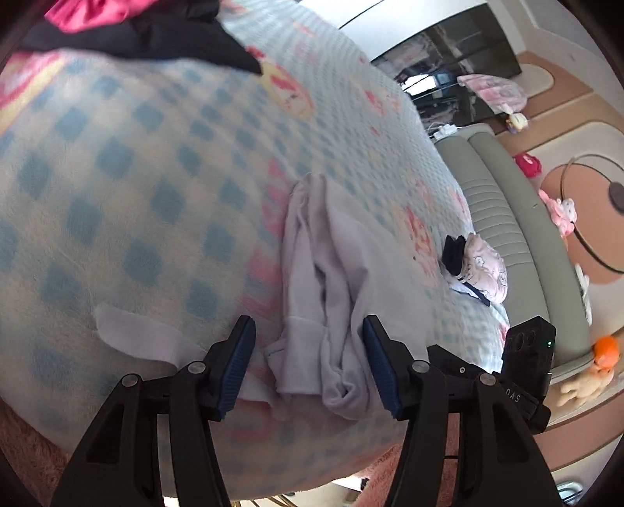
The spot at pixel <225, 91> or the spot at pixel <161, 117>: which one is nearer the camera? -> The spot at pixel <161, 117>
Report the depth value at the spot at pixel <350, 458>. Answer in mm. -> 150 mm
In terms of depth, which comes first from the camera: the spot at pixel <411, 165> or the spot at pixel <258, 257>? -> The spot at pixel <258, 257>
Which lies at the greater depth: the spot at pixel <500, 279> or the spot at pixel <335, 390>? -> The spot at pixel <500, 279>
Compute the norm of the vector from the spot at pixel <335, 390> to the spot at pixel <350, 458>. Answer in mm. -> 122 mm
